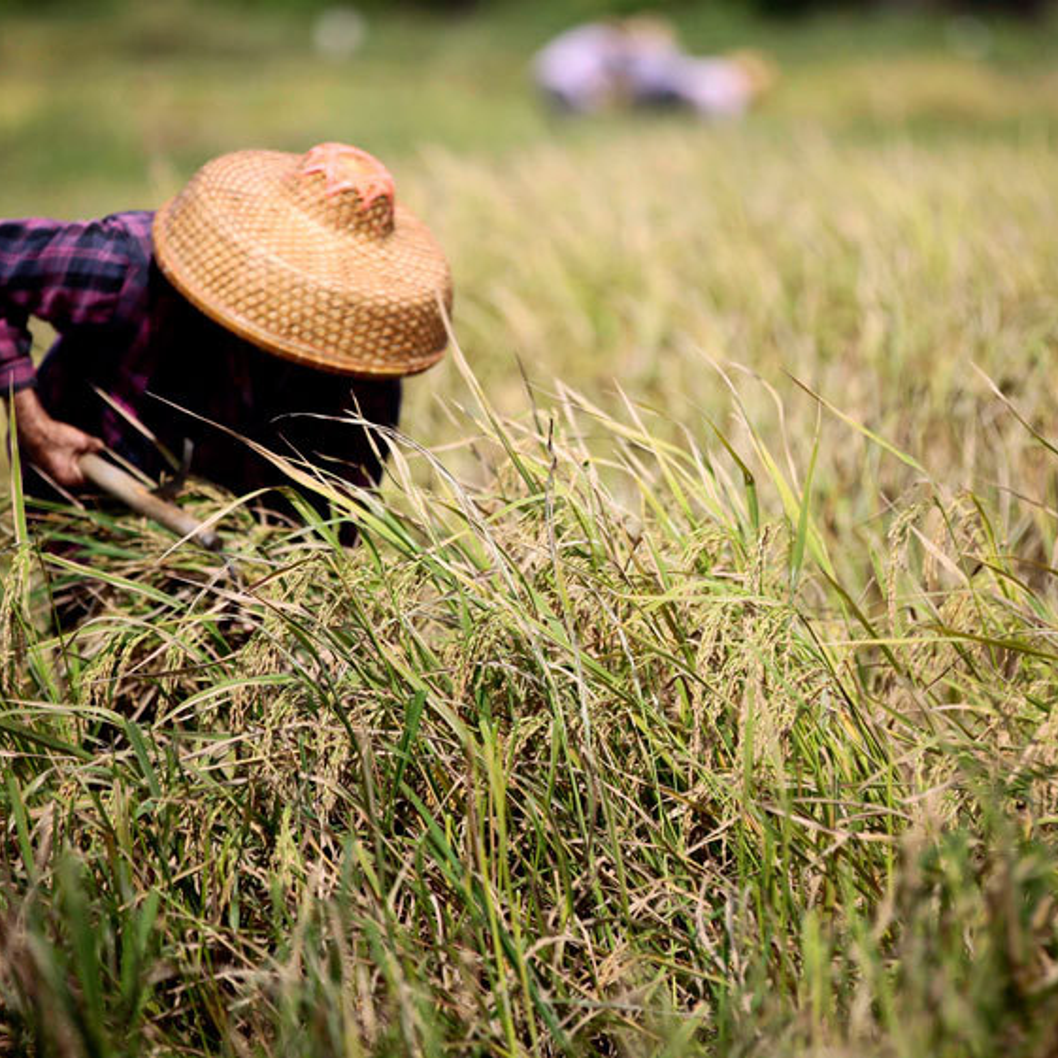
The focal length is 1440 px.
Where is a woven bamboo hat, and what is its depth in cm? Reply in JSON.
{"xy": [308, 261], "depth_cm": 181.1}
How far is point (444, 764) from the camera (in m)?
1.803
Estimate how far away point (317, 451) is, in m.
2.098
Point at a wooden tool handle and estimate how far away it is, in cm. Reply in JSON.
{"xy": [146, 500], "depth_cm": 188.3}
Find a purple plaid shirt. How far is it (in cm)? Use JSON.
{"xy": [144, 355], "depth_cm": 201.2}
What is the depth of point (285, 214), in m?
1.848
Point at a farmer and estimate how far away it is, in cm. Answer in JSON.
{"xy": [208, 325], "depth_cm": 203.5}
